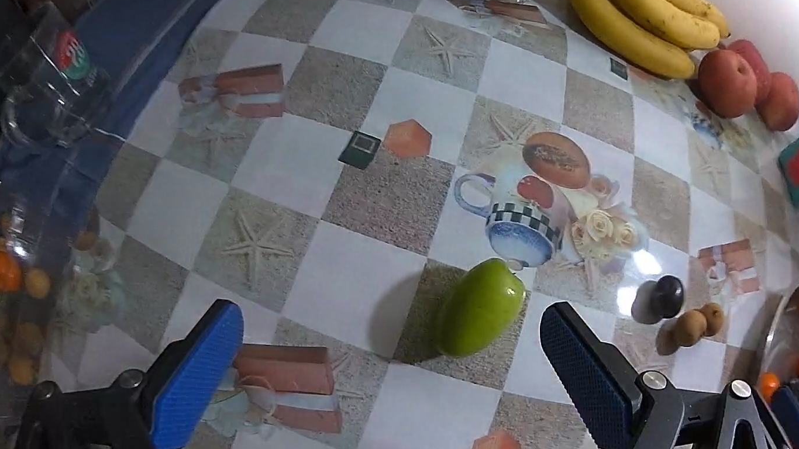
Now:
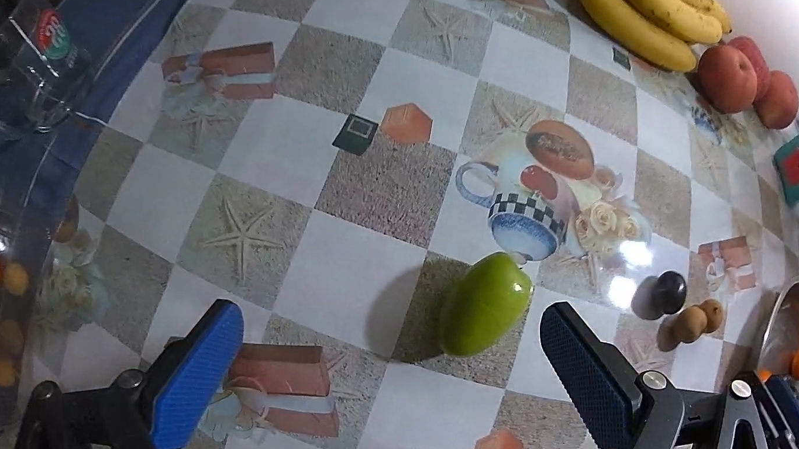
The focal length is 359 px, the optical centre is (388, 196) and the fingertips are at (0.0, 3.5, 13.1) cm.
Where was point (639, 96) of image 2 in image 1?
[636, 104]
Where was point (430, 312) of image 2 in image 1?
[429, 316]
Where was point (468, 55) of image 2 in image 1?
[467, 71]
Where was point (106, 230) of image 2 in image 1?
[126, 240]
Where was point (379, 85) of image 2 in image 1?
[382, 102]
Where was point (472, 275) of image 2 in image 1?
[467, 280]
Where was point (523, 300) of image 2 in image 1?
[517, 304]
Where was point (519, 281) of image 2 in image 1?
[511, 285]
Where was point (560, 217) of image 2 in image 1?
[556, 224]
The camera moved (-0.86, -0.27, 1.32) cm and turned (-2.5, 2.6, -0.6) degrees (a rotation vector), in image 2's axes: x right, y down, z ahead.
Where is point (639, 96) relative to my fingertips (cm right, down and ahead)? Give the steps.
Match in image 1: (636, 104)
Lens distortion: too large to triangulate
Depth by eye ≈ 24.0 cm
Right of the camera ≈ 21.2 cm
Down from the camera ≈ -8.5 cm
From the fingertips = (right, down, depth) - fingertips = (21.2, -8.5, 24.0) - (0.0, 3.5, 13.1) = (21.2, -12.0, 10.9) cm
Between the fingers? no
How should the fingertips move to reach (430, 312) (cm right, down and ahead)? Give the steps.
Match in image 1: (429, 316)
Lens distortion: small
With the camera's turn undone = (429, 316) rotated by (2.5, -2.6, 0.6) degrees = (411, 299)
Parallax in x = 411 - 430 = -19 px
Pixels from centre = 411 - 388 = 23 px
Depth = (focal length * move right - pixels from centre * move ahead) / parallax = (359 * (-0.86) - 23 * 1.32) / (-19) = (-308.74 - 30.36) / (-19) = -339.1 / (-19) = 17.8 cm
Right of the camera ≈ 2.2 cm
Down from the camera ≈ 6.0 cm
From the fingertips = (right, down, depth) - fingertips = (2.2, 6.0, 17.8) - (0.0, 3.5, 13.1) = (2.2, 2.5, 4.7) cm
Between the fingers? no
